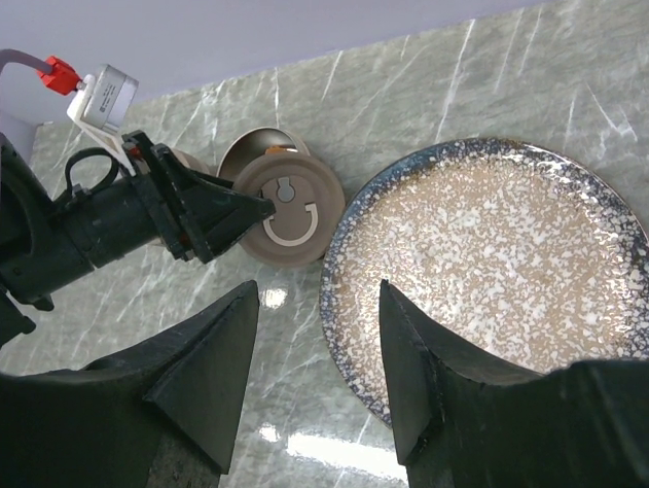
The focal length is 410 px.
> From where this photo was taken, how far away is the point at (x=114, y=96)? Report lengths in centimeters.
26.9cm.
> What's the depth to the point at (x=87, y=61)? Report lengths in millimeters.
The depth is 561mm.
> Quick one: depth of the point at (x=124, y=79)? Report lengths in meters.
Maybe 0.270m.
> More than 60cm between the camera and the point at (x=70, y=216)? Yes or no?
no
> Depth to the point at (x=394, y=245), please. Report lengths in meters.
Estimated at 0.393m.
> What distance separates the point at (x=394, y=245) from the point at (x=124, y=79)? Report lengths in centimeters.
Roughly 26.1cm in a straight line.
